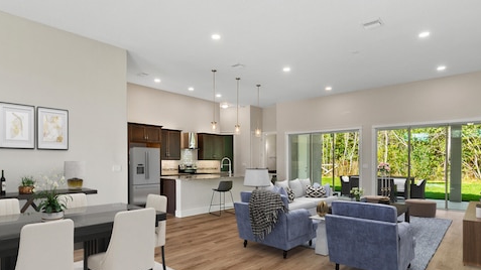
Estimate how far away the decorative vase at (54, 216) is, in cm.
256.2
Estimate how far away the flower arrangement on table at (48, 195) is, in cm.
258.0
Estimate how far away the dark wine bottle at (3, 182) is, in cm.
402.0
